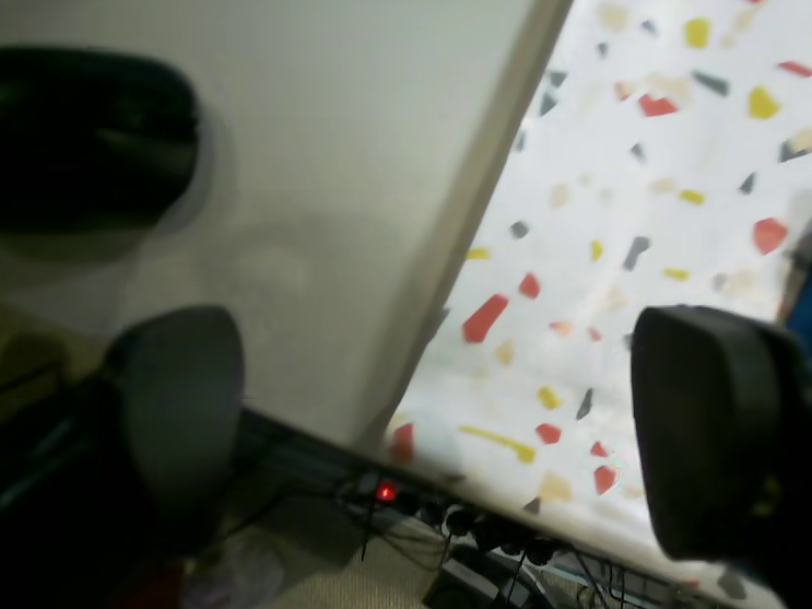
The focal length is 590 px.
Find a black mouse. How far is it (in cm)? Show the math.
Pixel: (55, 132)
Endpoints: (53, 47), (53, 233)
Apparent span = 233 - 47 = 186 px
True span ≈ 6.9 cm
Depth = focal length × true span / apparent span = 590 × 6.9 / 186 = 21.9 cm
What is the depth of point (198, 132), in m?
0.230
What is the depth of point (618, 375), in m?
0.222
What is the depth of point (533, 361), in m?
0.221
